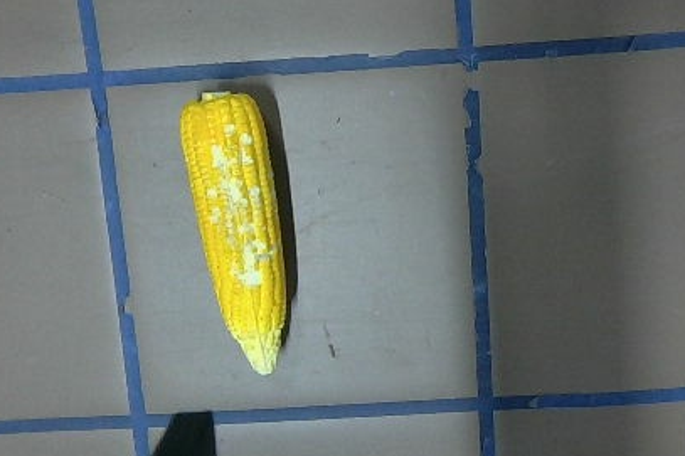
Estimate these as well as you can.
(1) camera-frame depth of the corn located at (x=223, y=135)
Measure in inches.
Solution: Depth: 18.0 inches.
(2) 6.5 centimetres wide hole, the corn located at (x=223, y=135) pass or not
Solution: Yes.
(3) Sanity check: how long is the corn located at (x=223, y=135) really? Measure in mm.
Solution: Looks like 182 millimetres.
